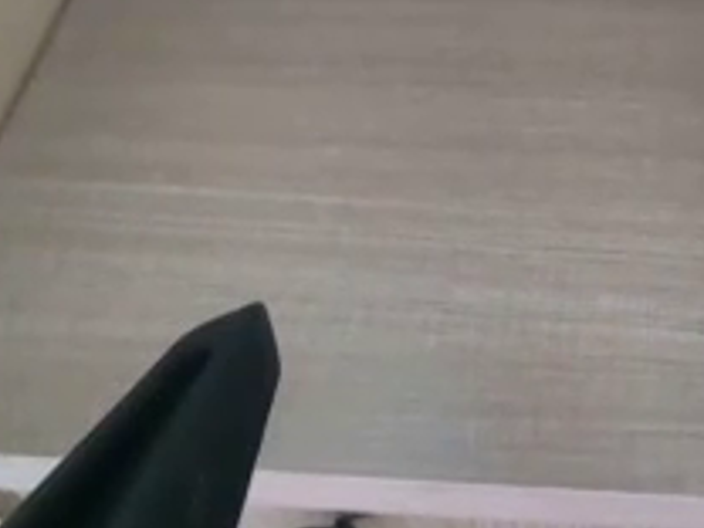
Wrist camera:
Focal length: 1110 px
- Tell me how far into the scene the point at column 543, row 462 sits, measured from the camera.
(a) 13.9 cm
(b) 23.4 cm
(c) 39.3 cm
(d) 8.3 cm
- (c)
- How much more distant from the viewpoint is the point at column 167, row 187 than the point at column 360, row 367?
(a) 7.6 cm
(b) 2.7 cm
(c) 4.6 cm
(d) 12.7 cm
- (a)
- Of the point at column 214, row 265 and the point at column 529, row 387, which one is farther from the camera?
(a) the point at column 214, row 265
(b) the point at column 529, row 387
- (a)
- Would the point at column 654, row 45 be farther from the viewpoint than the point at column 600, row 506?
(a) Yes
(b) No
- (a)
